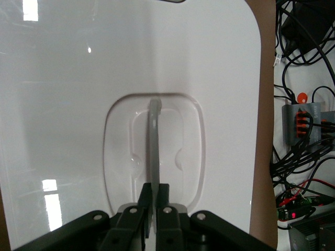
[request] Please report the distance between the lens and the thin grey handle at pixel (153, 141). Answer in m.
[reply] 0.149 metres.
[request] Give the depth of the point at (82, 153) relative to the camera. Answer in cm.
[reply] It's 17.4 centimetres away.
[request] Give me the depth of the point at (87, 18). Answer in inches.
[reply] About 6.0 inches.
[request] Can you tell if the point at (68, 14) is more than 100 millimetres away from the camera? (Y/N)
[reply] Y.
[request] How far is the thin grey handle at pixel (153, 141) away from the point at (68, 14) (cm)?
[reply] Looks like 11.3 centimetres.
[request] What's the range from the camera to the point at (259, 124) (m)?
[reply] Close to 0.444 metres.
